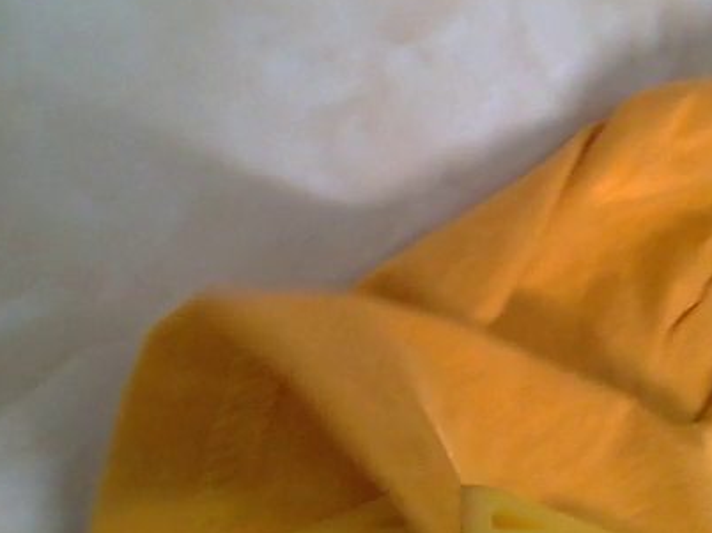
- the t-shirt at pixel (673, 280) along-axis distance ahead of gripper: 10 cm.
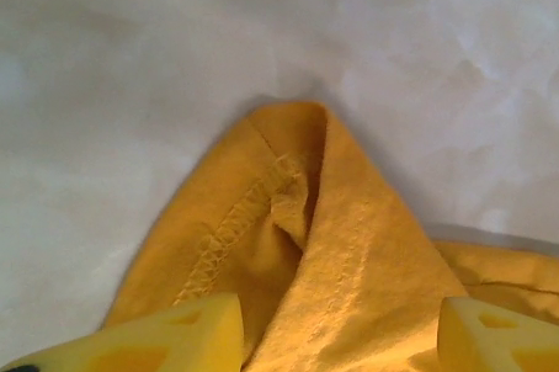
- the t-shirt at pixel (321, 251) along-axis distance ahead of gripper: 3 cm.
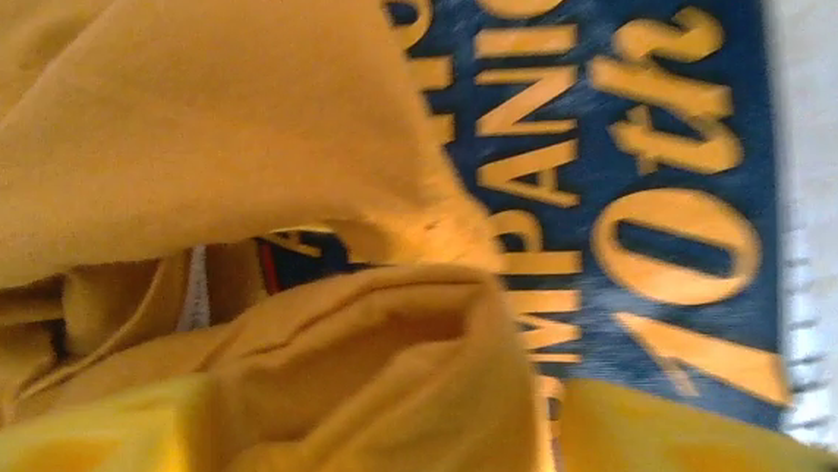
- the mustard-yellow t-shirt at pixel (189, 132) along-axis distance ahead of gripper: 4 cm.
